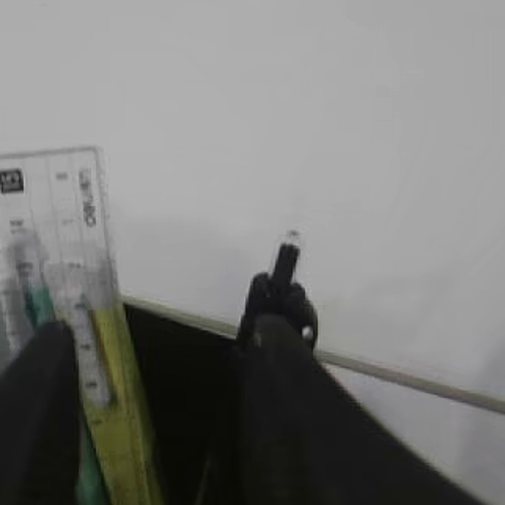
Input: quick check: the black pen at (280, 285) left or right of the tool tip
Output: right
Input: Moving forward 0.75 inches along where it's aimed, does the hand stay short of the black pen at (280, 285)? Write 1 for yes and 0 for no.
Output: 1
